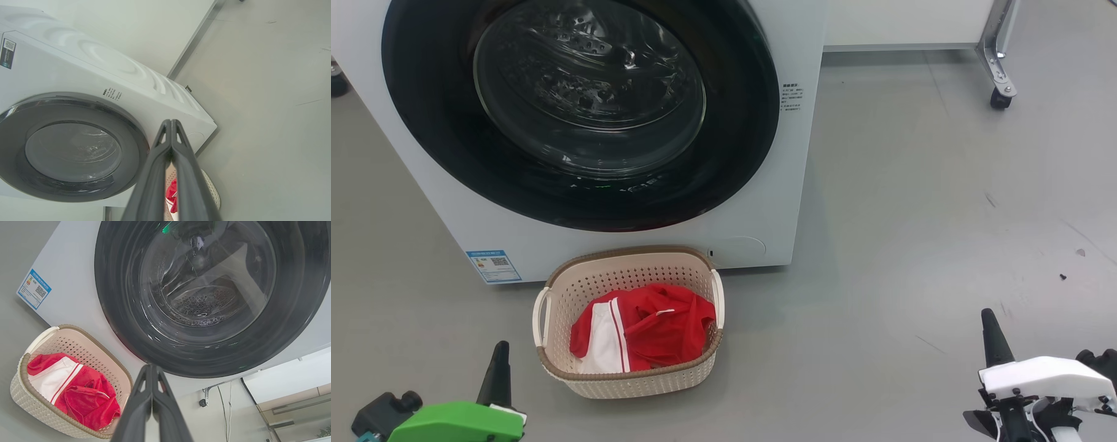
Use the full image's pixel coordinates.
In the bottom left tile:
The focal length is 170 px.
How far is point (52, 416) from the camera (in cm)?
30.8
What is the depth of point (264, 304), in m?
0.368
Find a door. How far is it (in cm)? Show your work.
Pixel: (292, 324)
Opposite edges: (99, 299), (323, 299)
Size in the image = 323 - 99 = 224 px
True size ≈ 44.4 cm
Depth = focal length * true size / size in the image = 170 * 44.4 / 224 = 33.7 cm
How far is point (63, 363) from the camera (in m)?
0.423
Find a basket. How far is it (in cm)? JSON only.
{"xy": [36, 407], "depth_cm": 31.1}
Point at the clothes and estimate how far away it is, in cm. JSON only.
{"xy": [85, 393], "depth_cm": 40.3}
